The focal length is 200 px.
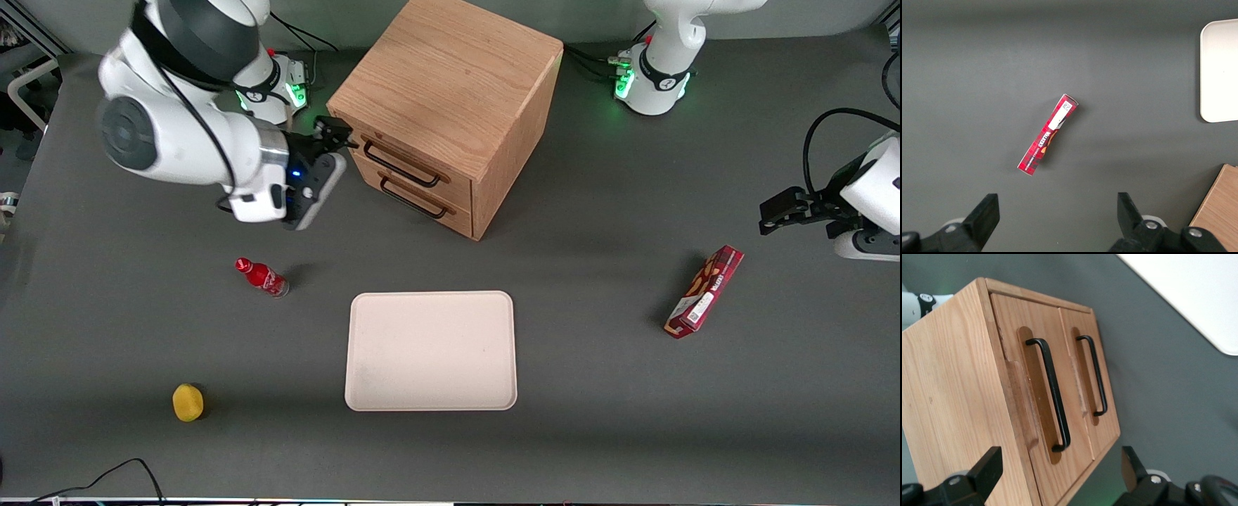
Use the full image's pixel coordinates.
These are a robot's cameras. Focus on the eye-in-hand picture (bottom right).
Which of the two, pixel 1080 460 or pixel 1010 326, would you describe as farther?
pixel 1080 460

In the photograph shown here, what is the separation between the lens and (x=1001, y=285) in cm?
26.5

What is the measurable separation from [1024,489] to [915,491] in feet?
0.602

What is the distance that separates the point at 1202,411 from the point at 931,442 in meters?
0.551

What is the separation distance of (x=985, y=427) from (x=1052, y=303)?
234 millimetres

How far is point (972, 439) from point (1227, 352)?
484 millimetres

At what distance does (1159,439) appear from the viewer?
50.1cm

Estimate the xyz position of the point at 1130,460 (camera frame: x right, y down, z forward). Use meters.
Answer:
(0.033, 0.046, 0.115)

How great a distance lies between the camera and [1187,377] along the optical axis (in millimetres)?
442

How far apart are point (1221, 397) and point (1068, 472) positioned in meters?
0.348

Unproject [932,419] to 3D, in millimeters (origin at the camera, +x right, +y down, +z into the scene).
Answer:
(-244, 69, 349)

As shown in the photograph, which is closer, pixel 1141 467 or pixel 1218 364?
pixel 1141 467

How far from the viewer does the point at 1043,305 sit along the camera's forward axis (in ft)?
1.094

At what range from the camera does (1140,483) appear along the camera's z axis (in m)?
0.093

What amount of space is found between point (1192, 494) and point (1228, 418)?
1.409 ft

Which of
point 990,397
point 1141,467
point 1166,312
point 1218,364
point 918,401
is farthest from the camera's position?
point 1166,312

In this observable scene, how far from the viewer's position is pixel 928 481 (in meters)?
0.407

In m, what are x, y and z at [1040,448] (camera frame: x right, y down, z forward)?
(-0.044, 0.094, 0.276)

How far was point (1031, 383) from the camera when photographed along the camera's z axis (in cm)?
27.8

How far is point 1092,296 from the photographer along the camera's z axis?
0.519 metres

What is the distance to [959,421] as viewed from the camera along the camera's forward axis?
30.5 centimetres

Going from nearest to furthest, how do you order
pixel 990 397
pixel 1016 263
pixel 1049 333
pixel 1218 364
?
pixel 990 397
pixel 1049 333
pixel 1218 364
pixel 1016 263

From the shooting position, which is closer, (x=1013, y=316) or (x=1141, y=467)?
(x=1141, y=467)
